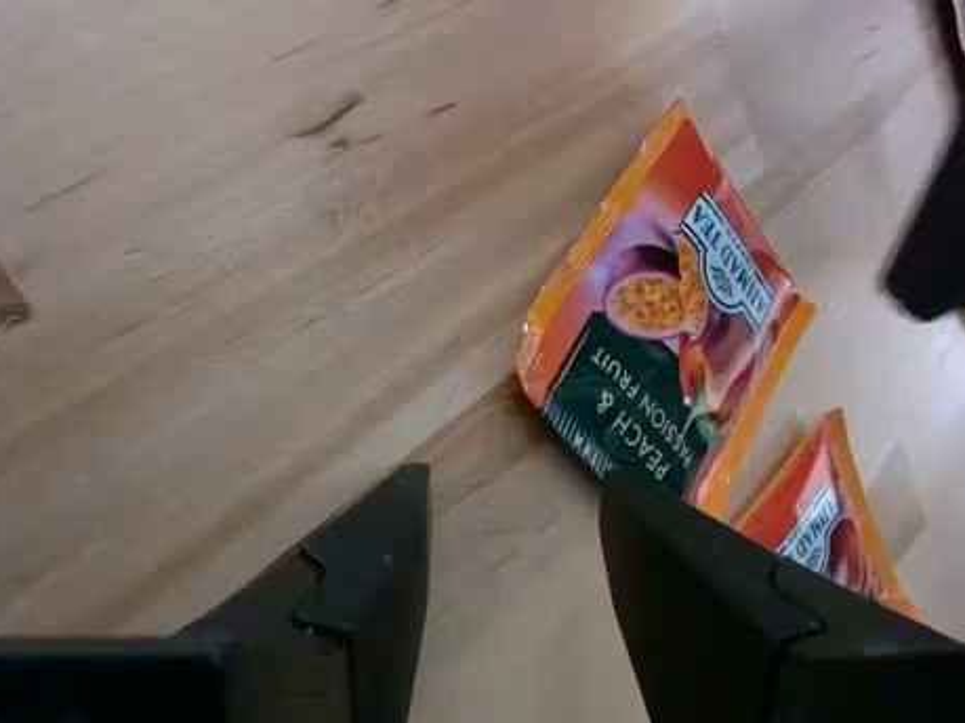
(1) Approach-axis distance from fingertips to the orange-red tea packet at (667, 316), please. (Unit: cm) Digits only.
Solution: 3.6
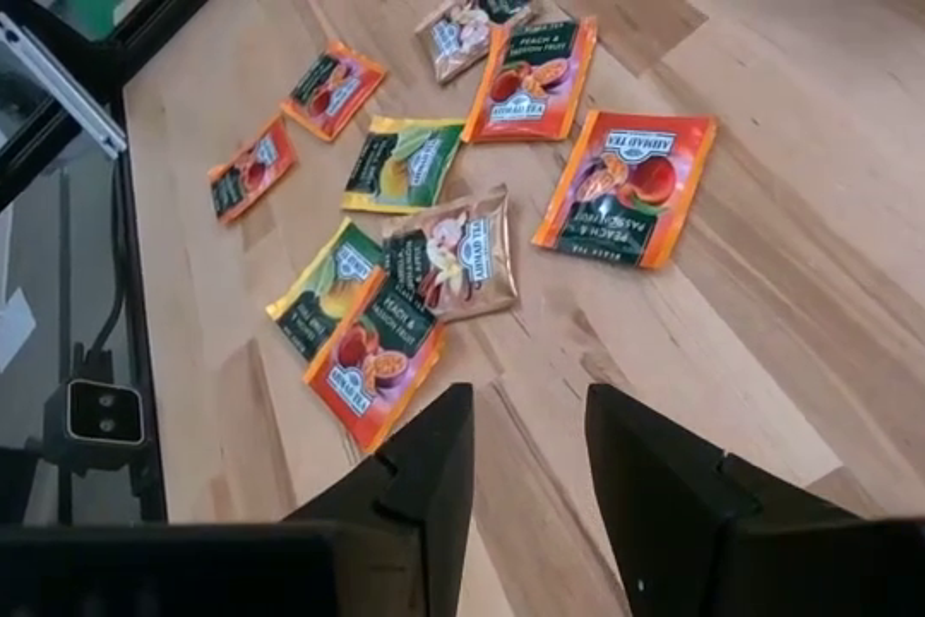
(2) Approach-axis distance from fingertips to the pale vanilla-type packet at (447, 242), please. (Unit: cm) Digits only.
Solution: 18.8
